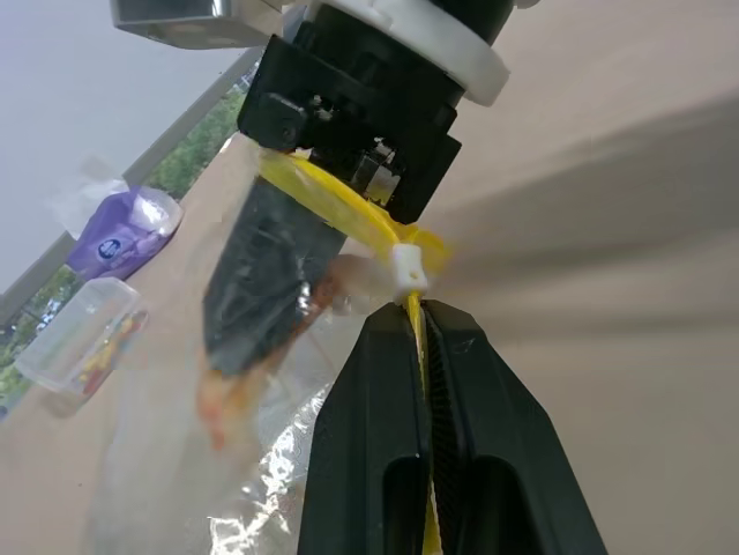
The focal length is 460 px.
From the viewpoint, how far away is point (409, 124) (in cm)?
11.5

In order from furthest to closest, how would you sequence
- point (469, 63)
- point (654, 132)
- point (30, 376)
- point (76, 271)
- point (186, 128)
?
point (186, 128)
point (76, 271)
point (30, 376)
point (654, 132)
point (469, 63)

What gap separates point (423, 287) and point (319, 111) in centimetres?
5.3

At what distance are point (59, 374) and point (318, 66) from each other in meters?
0.368

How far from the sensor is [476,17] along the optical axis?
10.4 cm

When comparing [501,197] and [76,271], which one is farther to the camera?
[76,271]

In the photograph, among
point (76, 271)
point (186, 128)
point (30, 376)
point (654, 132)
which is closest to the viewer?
point (654, 132)

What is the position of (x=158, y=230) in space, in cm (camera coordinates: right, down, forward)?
(-22.6, -5.7, 48.5)

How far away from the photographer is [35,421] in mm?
373

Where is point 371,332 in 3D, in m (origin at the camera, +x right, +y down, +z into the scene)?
(0.000, 0.008, 0.079)

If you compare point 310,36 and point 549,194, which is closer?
point 310,36

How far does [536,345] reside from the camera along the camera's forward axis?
0.445ft

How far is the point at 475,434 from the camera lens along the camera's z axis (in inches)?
2.41

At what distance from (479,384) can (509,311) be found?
0.086 m

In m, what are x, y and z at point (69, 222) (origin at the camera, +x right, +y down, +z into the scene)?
(-0.331, -0.068, 0.496)

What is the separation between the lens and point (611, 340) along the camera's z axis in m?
0.122

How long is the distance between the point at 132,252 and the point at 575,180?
0.455 m

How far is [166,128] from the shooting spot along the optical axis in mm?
720

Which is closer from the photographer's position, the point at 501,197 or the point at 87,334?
the point at 501,197

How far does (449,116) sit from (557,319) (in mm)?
68

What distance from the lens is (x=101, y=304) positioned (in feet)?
1.308

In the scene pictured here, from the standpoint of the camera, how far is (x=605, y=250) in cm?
14.3

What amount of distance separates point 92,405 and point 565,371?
0.322m
